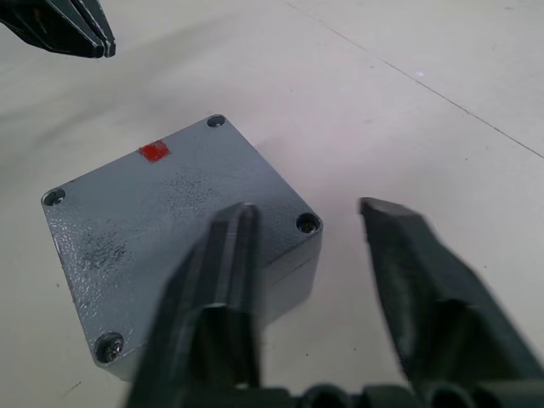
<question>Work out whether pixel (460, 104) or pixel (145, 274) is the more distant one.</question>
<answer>Pixel (460, 104).</answer>
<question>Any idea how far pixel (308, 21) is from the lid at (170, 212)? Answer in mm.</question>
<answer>261 mm.</answer>
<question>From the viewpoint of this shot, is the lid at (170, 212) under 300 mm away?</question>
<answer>Yes.</answer>
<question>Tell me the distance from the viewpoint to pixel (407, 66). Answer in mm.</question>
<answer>258 mm.</answer>
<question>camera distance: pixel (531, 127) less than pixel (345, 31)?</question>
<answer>Yes.</answer>
